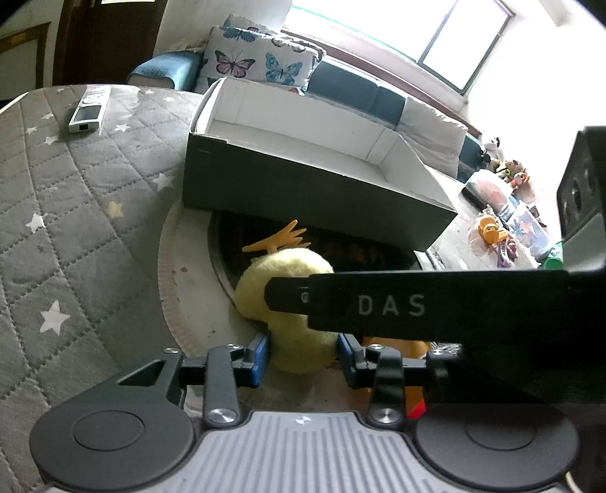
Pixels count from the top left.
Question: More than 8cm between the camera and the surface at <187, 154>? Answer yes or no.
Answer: yes

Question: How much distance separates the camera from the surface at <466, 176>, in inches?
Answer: 79.4

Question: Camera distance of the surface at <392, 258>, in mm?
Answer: 301

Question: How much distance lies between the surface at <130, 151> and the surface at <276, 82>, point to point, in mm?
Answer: 1326

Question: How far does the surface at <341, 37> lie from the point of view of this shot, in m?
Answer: 1.788

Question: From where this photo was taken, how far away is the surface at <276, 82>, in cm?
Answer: 125.9

